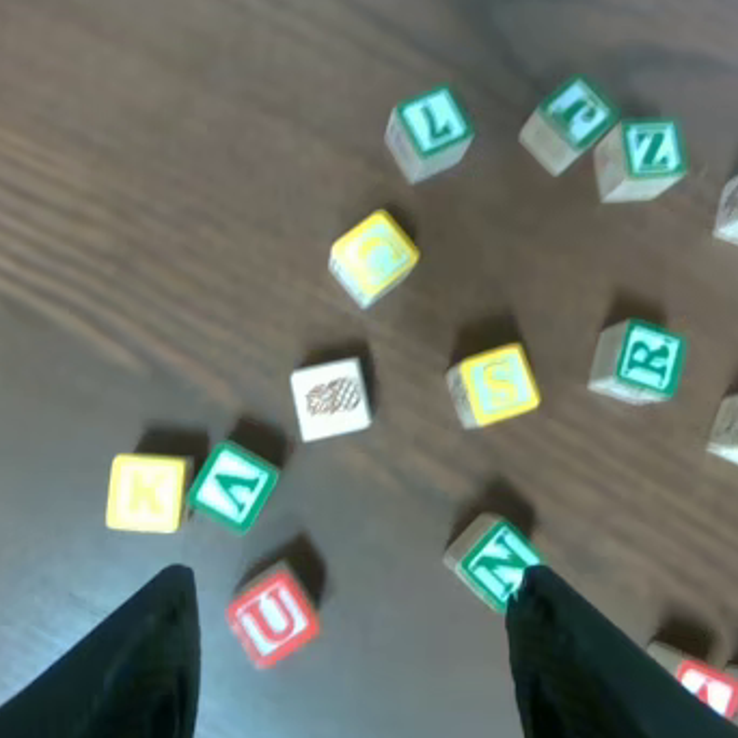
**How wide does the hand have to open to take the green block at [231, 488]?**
Just about 0.030 meters.

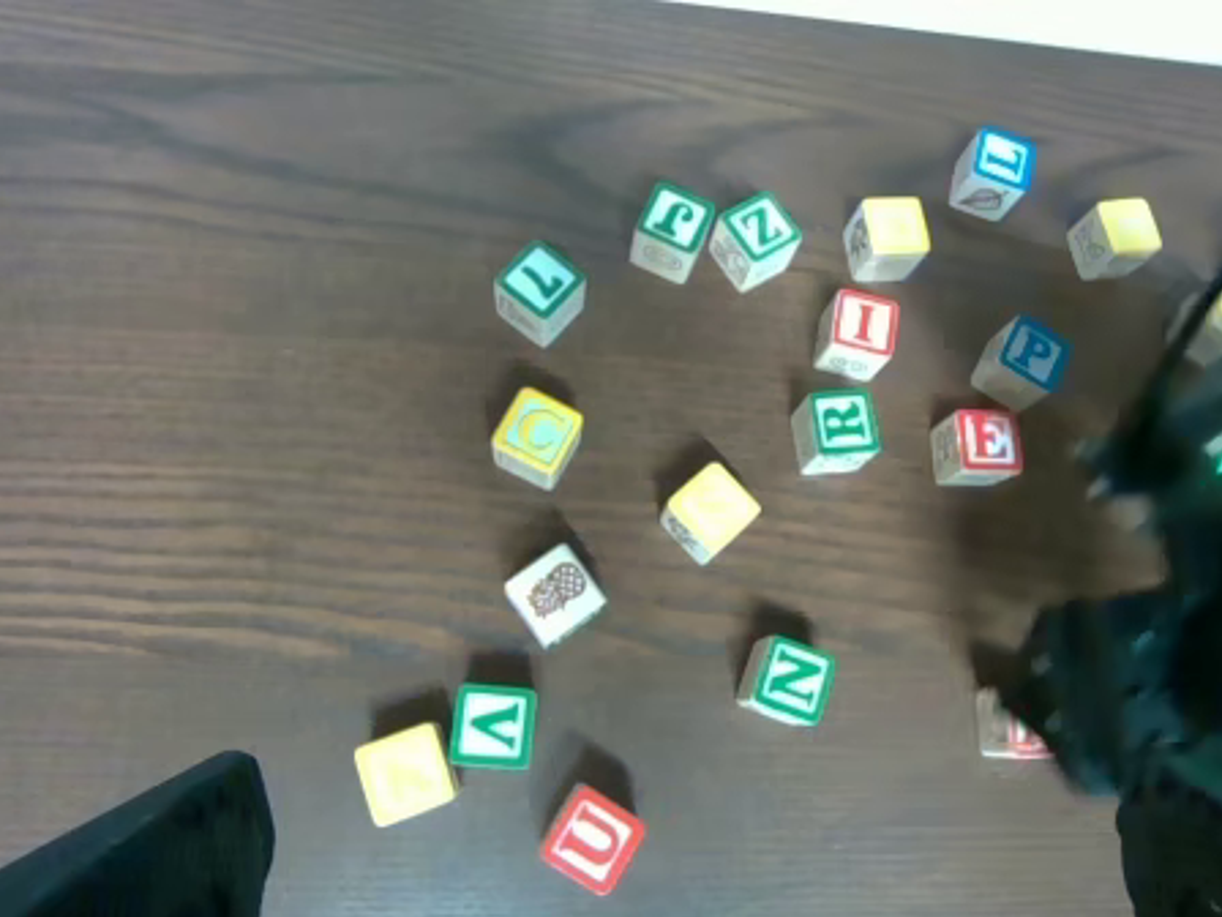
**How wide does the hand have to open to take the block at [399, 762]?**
Just about 0.030 meters.

